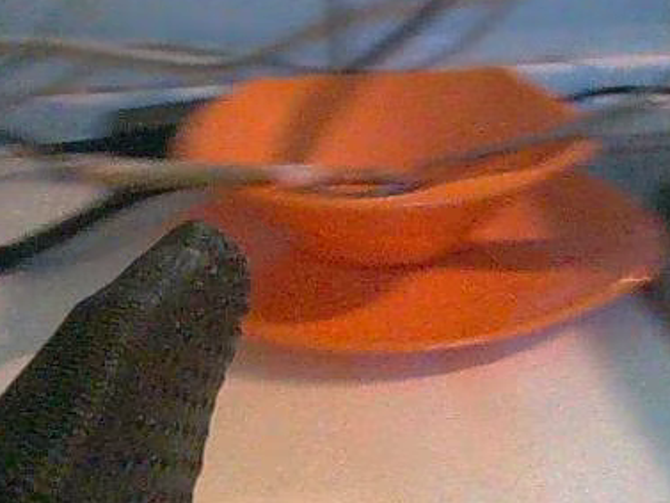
From where the picture was taken, the orange bowl @ (x=377, y=164) is about 38.4 cm away.
From where the picture was taken, pixel (x=493, y=2) is about 47.7 cm away.
From where the picture was taken, pixel (x=594, y=354) is about 27.5 cm away.
From where the picture was taken, the orange plate @ (x=546, y=281) is about 30.7 cm away.
From where the picture was taken, pixel (x=22, y=29) is about 49.6 cm away.
From where the picture was taken, pixel (x=358, y=471) is about 23.6 cm away.
